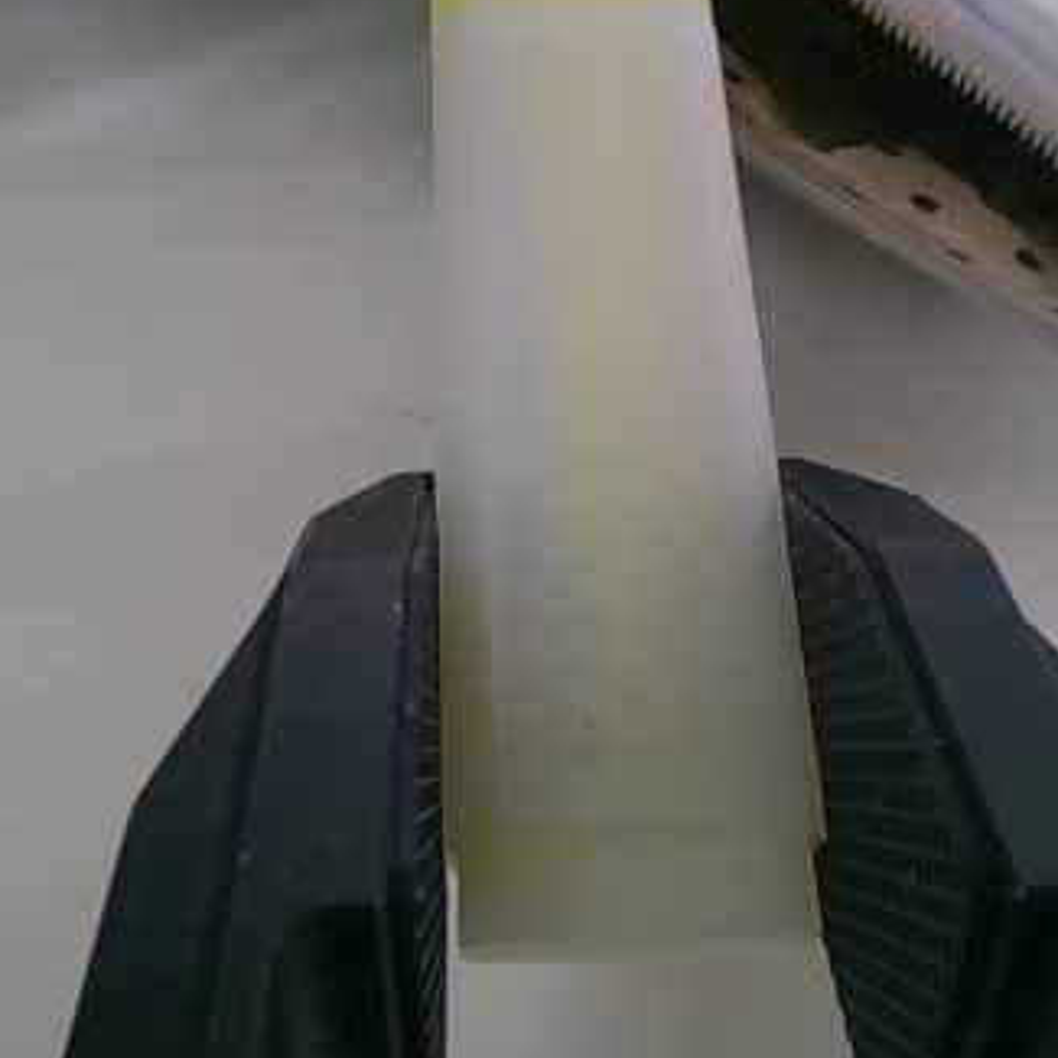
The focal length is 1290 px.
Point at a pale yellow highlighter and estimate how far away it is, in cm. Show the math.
Location: (607, 382)
Edge pixels: (449, 360), (758, 351)
Apparent span = sqrt((758 - 449)**2 + (360 - 351)**2) = 309 px
True span ~ 2.3 cm
Distance from the camera = focal length * true span / apparent span = 1290 * 2.3 / 309 = 9.6 cm
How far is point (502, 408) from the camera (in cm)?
9.0
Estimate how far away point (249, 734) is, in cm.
6.6
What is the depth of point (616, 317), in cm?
9.3
